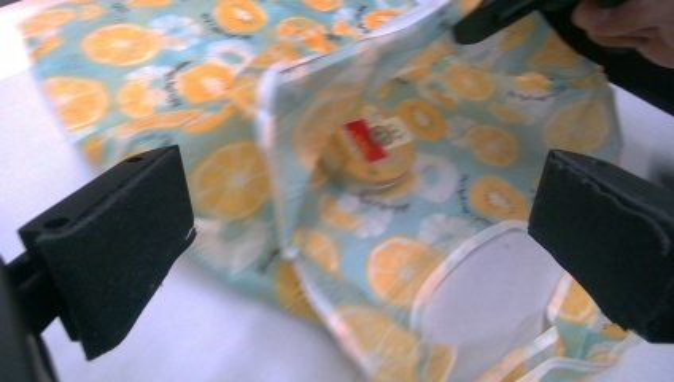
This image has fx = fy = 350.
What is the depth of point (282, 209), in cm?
17.3
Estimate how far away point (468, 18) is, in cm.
17.6
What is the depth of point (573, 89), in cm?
29.0
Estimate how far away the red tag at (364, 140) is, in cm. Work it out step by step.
Physical span ≈ 3.5 cm
Opposite edges: (352, 121), (378, 160)
Span in pixels = √((378 − 352)² + (160 − 121)²) = 47 px
Distance from the camera = focal length × physical span / span in pixels = 350 × 3.5 / 47 = 26.1 cm
